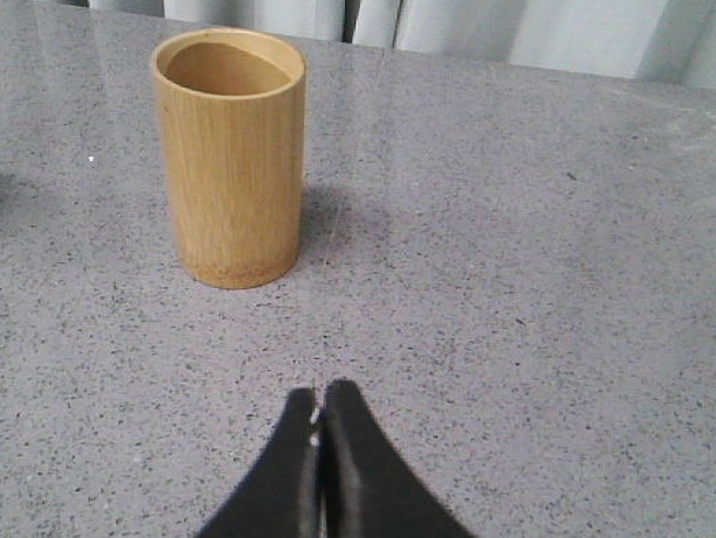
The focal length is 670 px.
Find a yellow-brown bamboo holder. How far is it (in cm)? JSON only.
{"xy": [228, 83], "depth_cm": 39.5}
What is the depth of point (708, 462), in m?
0.335
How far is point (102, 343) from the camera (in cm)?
37.0
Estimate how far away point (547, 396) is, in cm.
36.0
